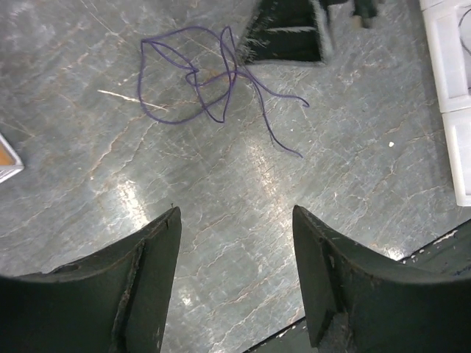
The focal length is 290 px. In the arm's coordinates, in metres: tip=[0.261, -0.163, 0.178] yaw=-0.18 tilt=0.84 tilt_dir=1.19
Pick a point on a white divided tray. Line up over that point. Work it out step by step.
White divided tray: pixel (447, 18)
Where the gripper would land: (204, 188)
Offset right in the image: about 0.264 m
Offset up in the image: about 0.185 m
Image right, in the arm's axes = (cos(yaw), sin(yaw)) = (cos(-0.18), sin(-0.18)) = (0.984, -0.179)
Image up, in the arm's axes = (-sin(yaw), cos(yaw)) = (0.179, 0.984)
Move = offset right * image right + offset up * image up = 0.264 * (0.984, -0.179) + 0.185 * (0.179, 0.984) = (0.293, 0.135) m
Goal = tip + move = (0.261, -0.163) + (0.293, 0.135) = (0.554, -0.028) m
Length of the move = sqrt(0.293^2 + 0.135^2) = 0.323 m
Lined up already (within 0.02 m)? 0.323 >= 0.02, so no
